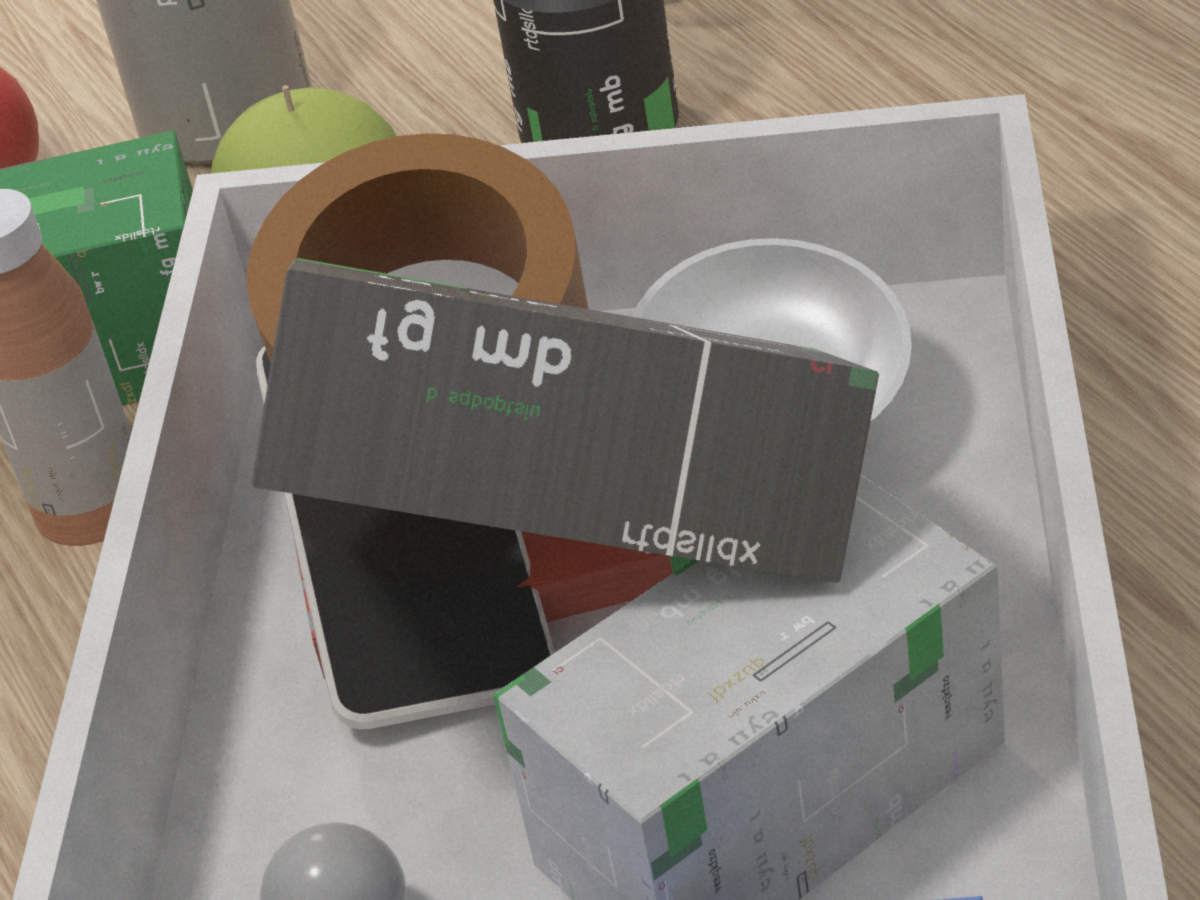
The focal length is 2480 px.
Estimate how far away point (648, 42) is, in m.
0.973
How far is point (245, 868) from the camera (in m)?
0.753
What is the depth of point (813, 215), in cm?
90.1
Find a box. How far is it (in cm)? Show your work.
Pixel: (759, 718)
Opposite edges: (539, 869), (991, 563)
Size in pixels = √((991 − 539)² + (869 − 563)²) = 546 px
Actual size ≈ 16.0 cm
Distance from the camera = focal length × actual size / size in pixels = 2480 × 16.0 / 546 = 72.7 cm
